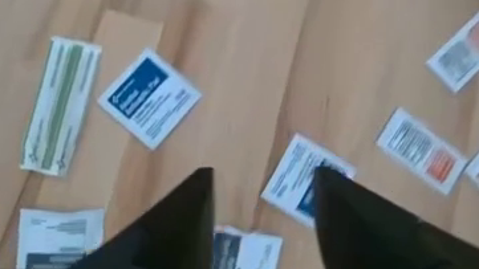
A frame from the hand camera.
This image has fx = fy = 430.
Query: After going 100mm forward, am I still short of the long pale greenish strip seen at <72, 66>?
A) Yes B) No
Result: A
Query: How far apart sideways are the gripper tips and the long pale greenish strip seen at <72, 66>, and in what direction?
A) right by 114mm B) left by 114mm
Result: B
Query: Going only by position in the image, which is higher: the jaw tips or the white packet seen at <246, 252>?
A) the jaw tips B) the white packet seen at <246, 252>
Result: A
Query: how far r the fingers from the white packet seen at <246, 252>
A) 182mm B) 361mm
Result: A
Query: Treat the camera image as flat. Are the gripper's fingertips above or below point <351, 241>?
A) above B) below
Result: A
